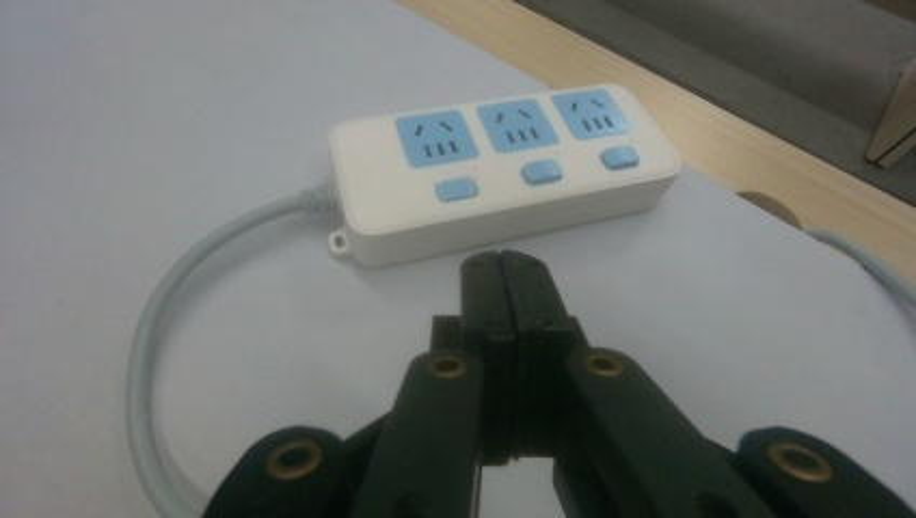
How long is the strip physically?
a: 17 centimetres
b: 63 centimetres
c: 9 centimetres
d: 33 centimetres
a: 17 centimetres

